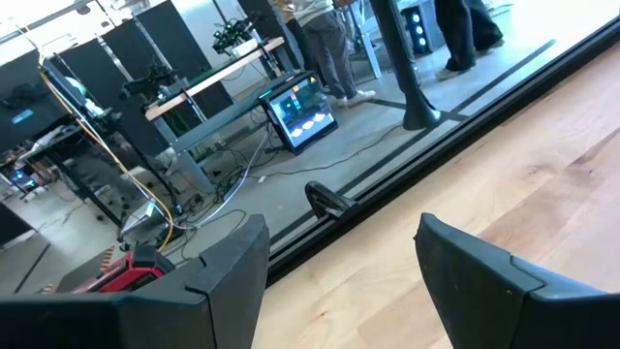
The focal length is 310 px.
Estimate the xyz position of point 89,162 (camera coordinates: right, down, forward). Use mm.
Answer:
(-1865, -126, 2596)

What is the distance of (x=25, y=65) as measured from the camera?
2328mm

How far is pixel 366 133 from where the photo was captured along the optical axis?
237.9 cm

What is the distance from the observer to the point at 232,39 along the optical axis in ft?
7.549

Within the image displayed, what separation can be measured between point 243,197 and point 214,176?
2.458 feet

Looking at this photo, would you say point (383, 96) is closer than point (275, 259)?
No

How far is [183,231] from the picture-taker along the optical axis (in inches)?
95.93

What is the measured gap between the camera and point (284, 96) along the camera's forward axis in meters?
2.502

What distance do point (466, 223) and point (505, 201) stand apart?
0.037 meters

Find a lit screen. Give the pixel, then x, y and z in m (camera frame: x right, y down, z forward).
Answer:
(302,110), at (-0.083, -0.556, 2.595)

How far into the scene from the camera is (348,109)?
9.575ft

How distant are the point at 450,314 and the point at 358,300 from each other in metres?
0.171

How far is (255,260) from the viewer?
0.085 meters

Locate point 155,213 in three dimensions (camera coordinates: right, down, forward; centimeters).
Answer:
(-138.5, 32.0, 274.8)

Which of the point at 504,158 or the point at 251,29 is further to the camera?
the point at 251,29

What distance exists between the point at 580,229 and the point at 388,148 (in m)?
1.893

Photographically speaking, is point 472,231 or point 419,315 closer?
point 419,315

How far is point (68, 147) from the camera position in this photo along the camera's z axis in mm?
2399
